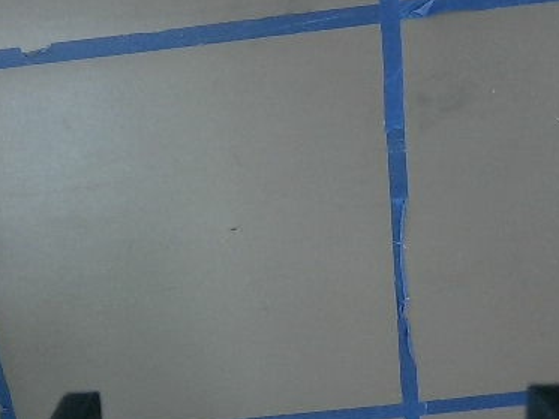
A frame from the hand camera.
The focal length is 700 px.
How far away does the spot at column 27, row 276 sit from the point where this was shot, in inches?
15.4 inches.
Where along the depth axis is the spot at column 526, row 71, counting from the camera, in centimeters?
35.7 centimeters.
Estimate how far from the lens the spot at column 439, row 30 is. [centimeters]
34.8 centimeters.
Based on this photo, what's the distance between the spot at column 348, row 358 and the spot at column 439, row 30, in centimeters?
19.4 centimeters.
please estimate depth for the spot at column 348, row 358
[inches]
16.4 inches.
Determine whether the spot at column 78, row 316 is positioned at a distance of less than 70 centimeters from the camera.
Yes.
